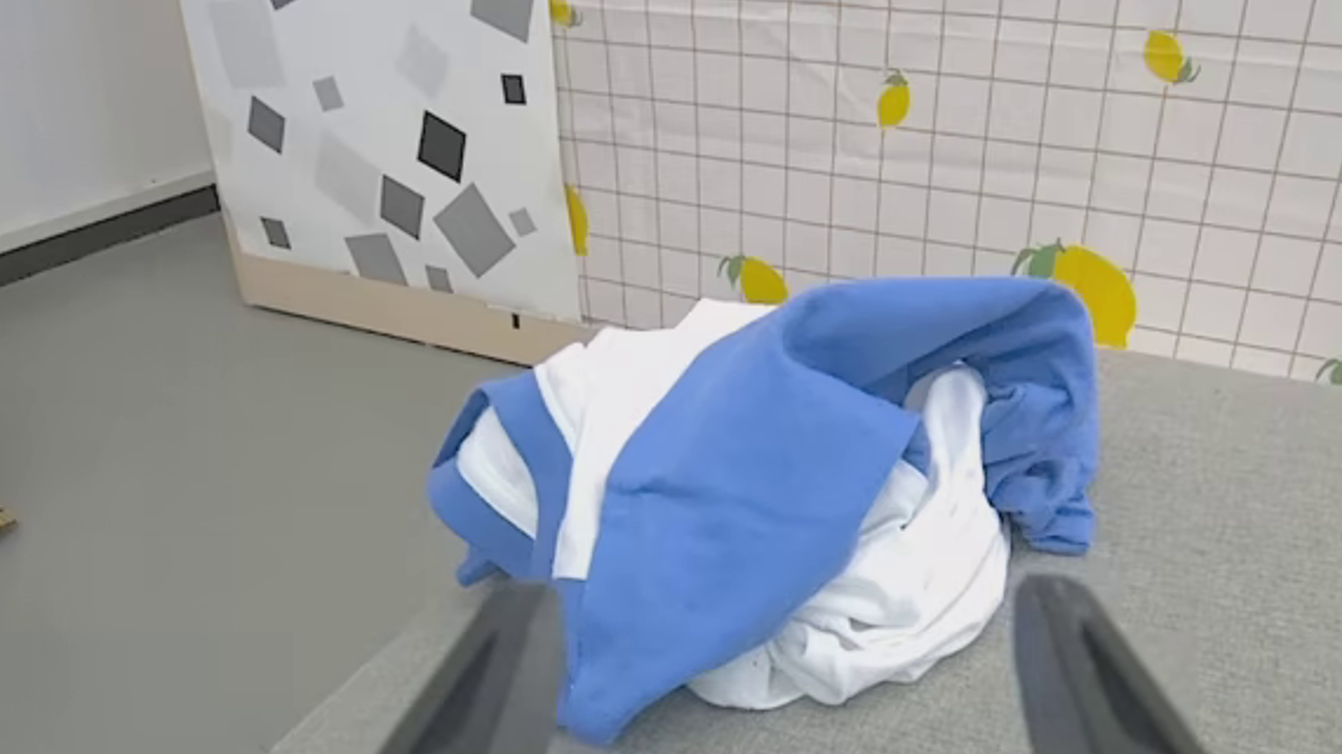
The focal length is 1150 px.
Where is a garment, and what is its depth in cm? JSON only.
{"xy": [708, 438], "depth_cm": 31.7}
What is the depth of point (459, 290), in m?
1.38
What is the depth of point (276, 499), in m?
1.17
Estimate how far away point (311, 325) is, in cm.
154.4
